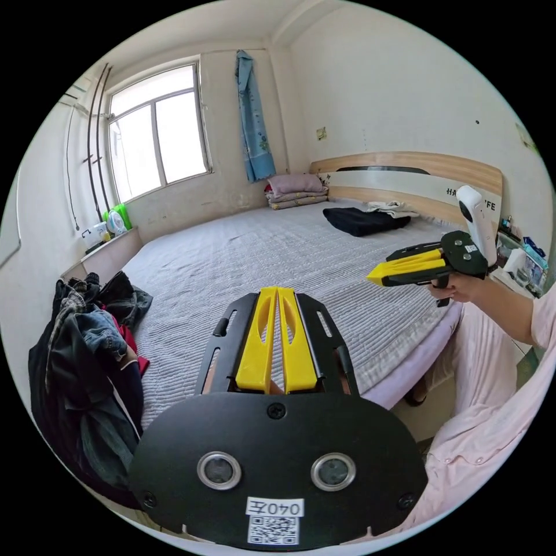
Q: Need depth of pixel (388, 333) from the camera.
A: 28.1 cm
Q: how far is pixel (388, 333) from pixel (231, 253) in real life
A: 72.0 cm
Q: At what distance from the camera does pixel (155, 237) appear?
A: 165.3 cm
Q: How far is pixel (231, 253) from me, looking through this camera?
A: 77.3 cm
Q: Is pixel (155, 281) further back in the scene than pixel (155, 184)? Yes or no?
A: No
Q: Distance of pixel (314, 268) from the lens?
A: 53.4 cm
